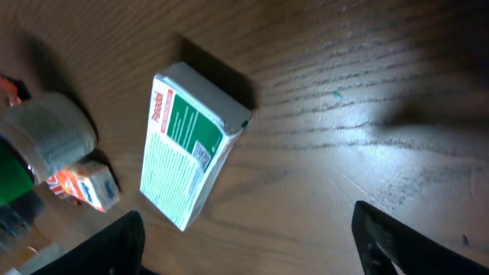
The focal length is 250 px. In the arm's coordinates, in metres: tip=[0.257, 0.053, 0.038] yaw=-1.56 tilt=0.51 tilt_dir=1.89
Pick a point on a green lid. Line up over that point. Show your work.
Green lid: at (16, 182)
Spot straight below the gripper: (290, 151)
Offset right in the image ≈ -0.189 m
Offset up in the image ≈ -0.051 m
Image right, in the arm's axes = (cos(yaw), sin(yaw)) = (cos(-1.56), sin(-1.56)) = (0.011, -1.000)
Image up, in the arm's axes = (-sin(yaw), cos(yaw)) = (1.000, 0.011)
Move = offset right × image right + offset up × image up = -0.189 × (0.011, -1.000) + (-0.051) × (1.000, 0.011) = (-0.053, 0.188) m
New position = tip + move = (0.257, 0.053) + (-0.053, 0.188) = (0.204, 0.241) m
Length of the move = √((-0.053)² + 0.188²) = 0.195 m
Lined up before moving (within 0.02 m)? 0.195 ≥ 0.02, so no
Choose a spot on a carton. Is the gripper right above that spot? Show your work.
Carton: at (197, 118)
Spot straight below the gripper: (290, 151)
Offset right in the image ≈ -0.043 m
Offset up in the image ≈ 0.020 m
Image right, in the arm's axes = (cos(yaw), sin(yaw)) = (cos(-1.56), sin(-1.56)) = (0.011, -1.000)
Image up, in the arm's axes = (-sin(yaw), cos(yaw)) = (1.000, 0.011)
Move = offset right × image right + offset up × image up = -0.043 × (0.011, -1.000) + 0.020 × (1.000, 0.011) = (0.020, 0.043) m
New position = tip + move = (0.257, 0.053) + (0.020, 0.043) = (0.277, 0.096) m
Length of the move = √(0.020² + 0.043²) = 0.047 m
Lined up (within 0.02 m)? 0.047 ≥ 0.02, so no
